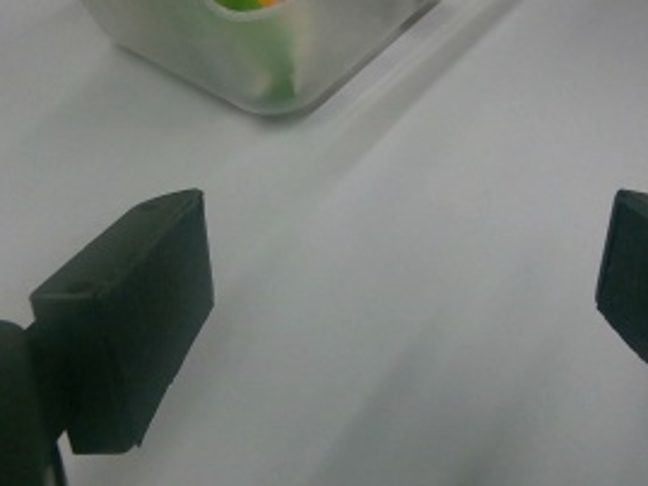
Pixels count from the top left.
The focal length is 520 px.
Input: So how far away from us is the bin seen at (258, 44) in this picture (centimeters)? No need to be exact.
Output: 17 centimeters.
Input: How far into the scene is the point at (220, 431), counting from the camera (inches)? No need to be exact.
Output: 6 inches.
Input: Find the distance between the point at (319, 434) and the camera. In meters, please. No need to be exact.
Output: 0.14 meters.
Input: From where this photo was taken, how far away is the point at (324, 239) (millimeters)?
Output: 173 millimeters.
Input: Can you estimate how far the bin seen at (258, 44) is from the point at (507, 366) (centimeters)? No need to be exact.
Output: 13 centimeters.
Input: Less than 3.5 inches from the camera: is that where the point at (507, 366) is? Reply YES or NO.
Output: NO.
